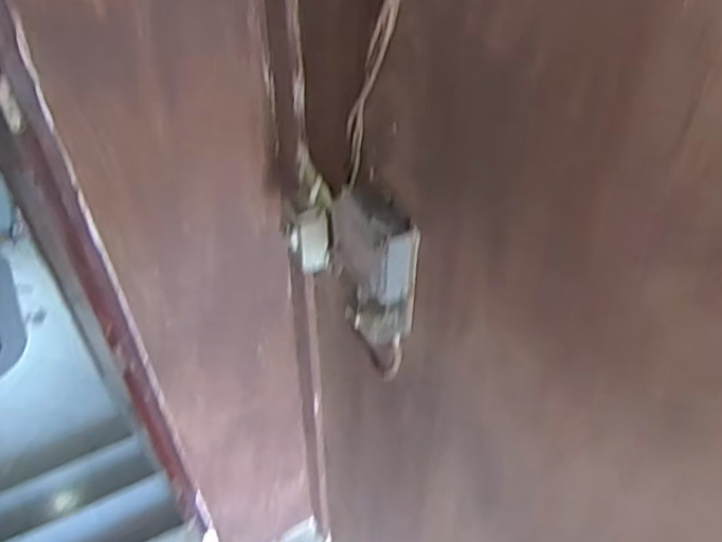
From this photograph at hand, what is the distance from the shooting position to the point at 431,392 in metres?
0.997

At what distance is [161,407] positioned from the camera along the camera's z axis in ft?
5.662

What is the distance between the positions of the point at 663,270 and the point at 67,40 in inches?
34.82

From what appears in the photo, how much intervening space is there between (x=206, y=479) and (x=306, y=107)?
1477 millimetres

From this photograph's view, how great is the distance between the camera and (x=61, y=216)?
1.310m

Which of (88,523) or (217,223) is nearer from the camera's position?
(217,223)

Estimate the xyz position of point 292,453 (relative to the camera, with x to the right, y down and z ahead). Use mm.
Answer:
(-237, 635, 2223)

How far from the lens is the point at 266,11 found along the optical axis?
107.5cm

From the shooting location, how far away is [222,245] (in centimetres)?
140.2

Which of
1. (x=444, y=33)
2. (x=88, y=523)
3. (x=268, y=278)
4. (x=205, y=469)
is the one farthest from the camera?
(x=88, y=523)

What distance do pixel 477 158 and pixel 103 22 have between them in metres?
0.639

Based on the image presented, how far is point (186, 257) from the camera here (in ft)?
4.580

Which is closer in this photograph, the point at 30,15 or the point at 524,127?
the point at 524,127

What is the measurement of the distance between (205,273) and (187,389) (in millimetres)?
437

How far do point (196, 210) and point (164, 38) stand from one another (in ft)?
1.255

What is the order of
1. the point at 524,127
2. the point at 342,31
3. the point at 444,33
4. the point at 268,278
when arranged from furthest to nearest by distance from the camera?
1. the point at 268,278
2. the point at 342,31
3. the point at 444,33
4. the point at 524,127

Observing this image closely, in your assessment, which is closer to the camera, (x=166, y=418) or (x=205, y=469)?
(x=166, y=418)

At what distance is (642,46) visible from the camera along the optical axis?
0.430m

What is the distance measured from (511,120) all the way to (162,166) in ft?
2.686

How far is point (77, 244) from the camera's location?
1.330 meters

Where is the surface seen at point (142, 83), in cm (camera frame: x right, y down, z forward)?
(-36.3, -31.2, 106.4)

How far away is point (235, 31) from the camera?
1.077 meters

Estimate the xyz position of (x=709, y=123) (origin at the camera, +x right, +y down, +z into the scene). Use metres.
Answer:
(0.220, -0.093, 0.403)
